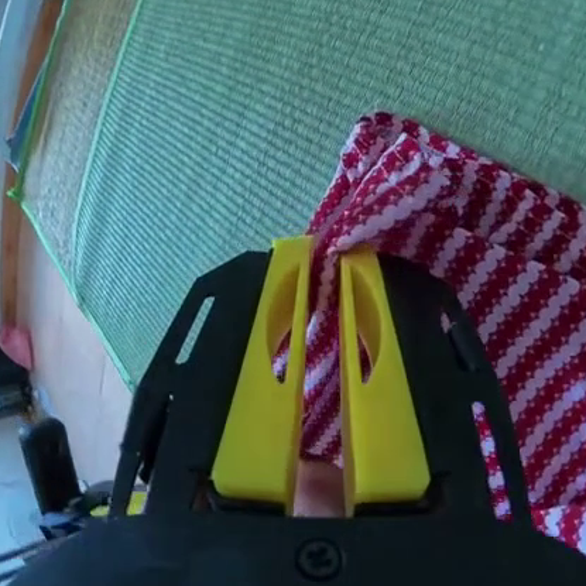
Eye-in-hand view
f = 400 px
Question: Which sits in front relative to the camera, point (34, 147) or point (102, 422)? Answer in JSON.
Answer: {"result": "point (34, 147)"}

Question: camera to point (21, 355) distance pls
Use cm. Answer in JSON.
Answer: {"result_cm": 337}

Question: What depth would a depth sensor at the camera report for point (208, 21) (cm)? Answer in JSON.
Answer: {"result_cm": 35}

